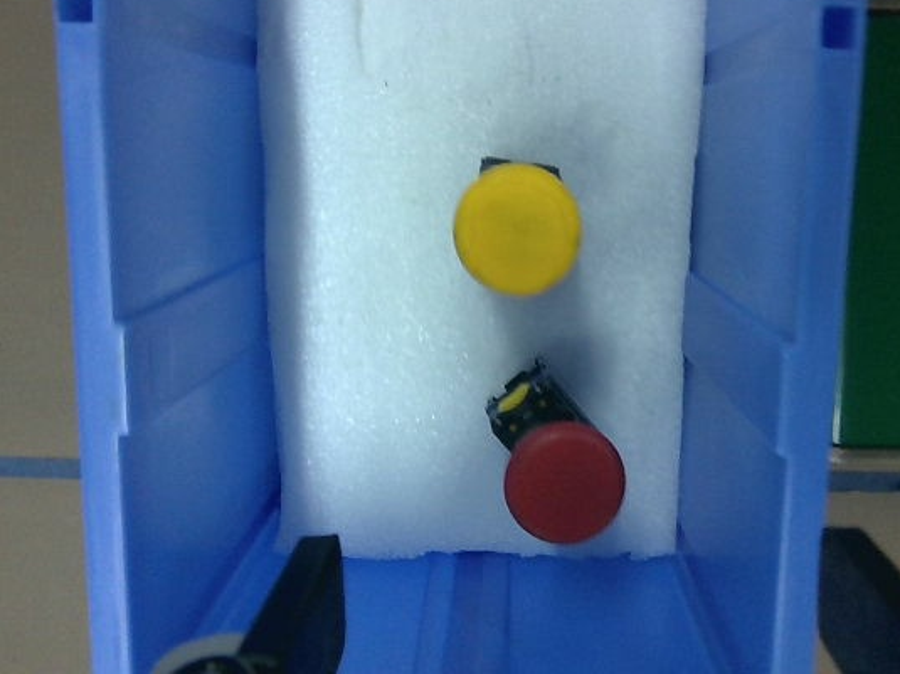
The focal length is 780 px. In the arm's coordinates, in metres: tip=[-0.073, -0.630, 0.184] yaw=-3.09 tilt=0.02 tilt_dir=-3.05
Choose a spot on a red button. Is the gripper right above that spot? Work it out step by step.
Red button: pixel (564, 484)
Spot straight below the gripper: (550, 429)
Error right in the picture ~ 0.003 m
Error up in the picture ~ -0.017 m
Picture right, in the arm's axes = (cos(yaw), sin(yaw)) = (cos(-3.09), sin(-3.09)) = (-0.999, -0.052)
Picture up, in the arm's axes = (-sin(yaw), cos(yaw)) = (0.052, -0.999)
Move = error right * picture right + error up * picture up = 0.003 * (-0.999, -0.052) + (-0.017) * (0.052, -0.999) = (-0.004, 0.017) m
Goal = tip + move = (-0.073, -0.630) + (-0.004, 0.017) = (-0.077, -0.613) m
Distance to move = sqrt((-0.004)**2 + 0.017**2) = 0.017 m
Lined up (within 0.02 m)? 0.017 < 0.02, so yes
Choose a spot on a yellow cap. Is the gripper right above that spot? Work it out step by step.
Yellow cap: pixel (518, 219)
Spot straight below the gripper: (550, 429)
Error right in the picture ~ -0.009 m
Error up in the picture ~ 0.066 m
Picture right, in the arm's axes = (cos(yaw), sin(yaw)) = (cos(-3.09), sin(-3.09)) = (-0.999, -0.052)
Picture up, in the arm's axes = (-sin(yaw), cos(yaw)) = (0.052, -0.999)
Move = error right * picture right + error up * picture up = -0.009 * (-0.999, -0.052) + 0.066 * (0.052, -0.999) = (0.012, -0.065) m
Goal = tip + move = (-0.073, -0.630) + (0.012, -0.065) = (-0.061, -0.695) m
Distance to move = sqrt(0.012**2 + (-0.065)**2) = 0.066 m
Lined up (within 0.02 m)? 0.066 >= 0.02, so no
